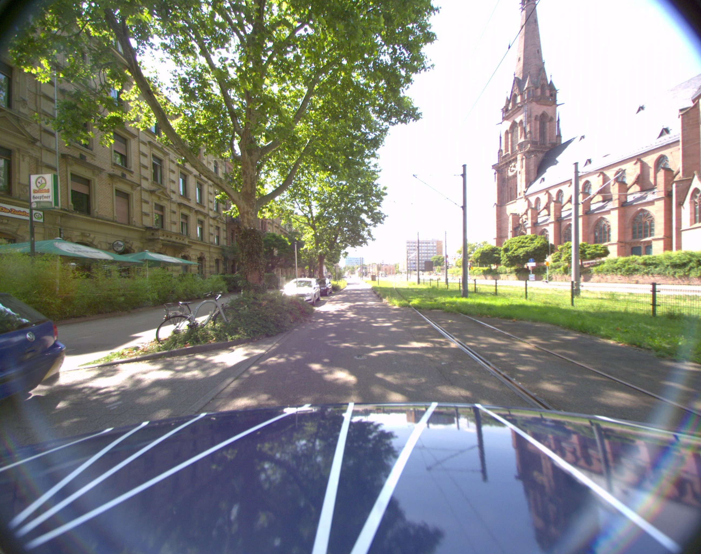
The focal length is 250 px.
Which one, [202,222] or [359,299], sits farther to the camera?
[202,222]

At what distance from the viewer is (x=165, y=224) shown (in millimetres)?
20186

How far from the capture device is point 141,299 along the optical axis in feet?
35.1

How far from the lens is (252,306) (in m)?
7.58

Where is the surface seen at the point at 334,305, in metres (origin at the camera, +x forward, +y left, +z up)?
(14.08, 0.97, -1.48)

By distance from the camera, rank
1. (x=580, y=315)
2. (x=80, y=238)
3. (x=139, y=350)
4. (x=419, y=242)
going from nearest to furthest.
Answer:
(x=139, y=350) → (x=580, y=315) → (x=80, y=238) → (x=419, y=242)

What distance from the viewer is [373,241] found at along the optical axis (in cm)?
2749

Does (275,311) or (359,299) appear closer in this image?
(275,311)

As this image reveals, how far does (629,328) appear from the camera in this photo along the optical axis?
6318mm

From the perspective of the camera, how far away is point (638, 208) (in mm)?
37844

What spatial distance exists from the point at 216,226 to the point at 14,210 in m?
17.2

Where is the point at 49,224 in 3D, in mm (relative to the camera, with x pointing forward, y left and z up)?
(12339, 15163, 2759)

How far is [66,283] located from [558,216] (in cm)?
6677

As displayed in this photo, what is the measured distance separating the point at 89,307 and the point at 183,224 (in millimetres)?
16864

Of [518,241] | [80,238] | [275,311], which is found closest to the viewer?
[275,311]

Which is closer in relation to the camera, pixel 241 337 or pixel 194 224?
pixel 241 337

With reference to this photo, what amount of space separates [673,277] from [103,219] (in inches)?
1834

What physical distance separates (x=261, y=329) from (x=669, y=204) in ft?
184

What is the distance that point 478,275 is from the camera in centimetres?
5923

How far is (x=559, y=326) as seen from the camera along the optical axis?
21.7 ft

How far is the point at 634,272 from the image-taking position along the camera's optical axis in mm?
26398

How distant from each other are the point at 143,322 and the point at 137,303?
240 centimetres

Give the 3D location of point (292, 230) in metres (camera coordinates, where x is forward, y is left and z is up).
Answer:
(62.42, 15.04, 12.52)
